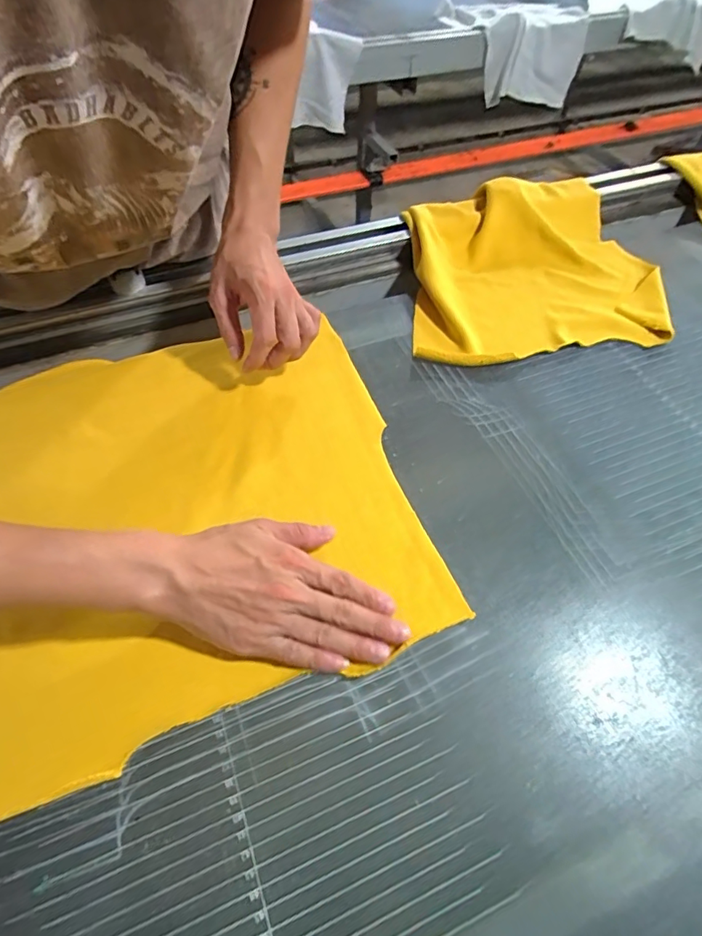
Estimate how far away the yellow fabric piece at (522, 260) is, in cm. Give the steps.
Opposite edges: (414, 271), (660, 271)
Actual span ≈ 31.0 cm
Apparent span = 660 - 414 = 246 px
Focal length ≈ 480 px
Distance from the camera = focal length × actual span / apparent span = 480 × 31.0 / 246 = 60.5 cm
